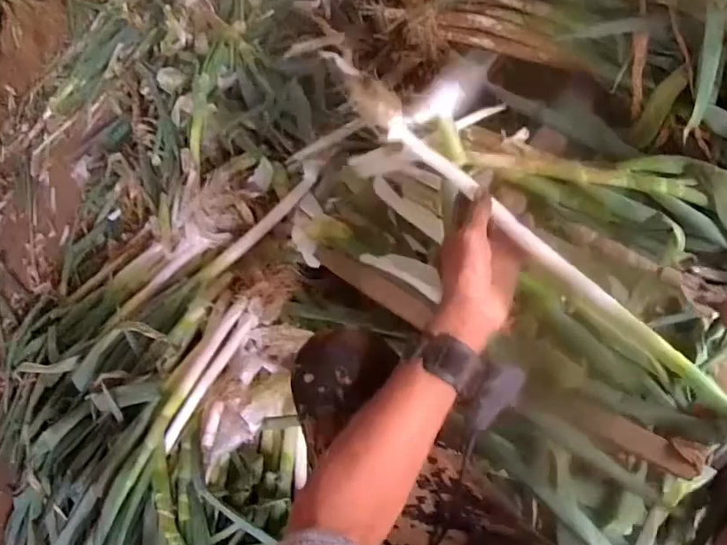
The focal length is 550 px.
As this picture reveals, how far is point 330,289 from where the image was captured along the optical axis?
3.472 feet

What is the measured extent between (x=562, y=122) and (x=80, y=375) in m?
0.96

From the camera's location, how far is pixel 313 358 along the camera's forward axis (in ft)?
1.65

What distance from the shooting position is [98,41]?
181.0 cm

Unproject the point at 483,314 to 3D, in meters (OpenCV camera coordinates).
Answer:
(0.104, 0.037, 0.468)

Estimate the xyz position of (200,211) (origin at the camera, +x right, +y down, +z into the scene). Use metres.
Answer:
(-0.350, -0.116, 1.115)

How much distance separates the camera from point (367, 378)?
500 mm

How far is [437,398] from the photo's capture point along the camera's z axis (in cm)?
45.0

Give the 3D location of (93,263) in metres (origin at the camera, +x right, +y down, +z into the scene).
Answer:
(-0.775, -0.002, 1.398)

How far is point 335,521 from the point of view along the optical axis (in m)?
0.39

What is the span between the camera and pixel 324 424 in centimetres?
49.1

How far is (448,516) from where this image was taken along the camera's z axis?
18.67 inches

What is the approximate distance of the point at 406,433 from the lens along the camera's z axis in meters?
0.43

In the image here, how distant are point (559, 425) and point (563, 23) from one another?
51.6 cm
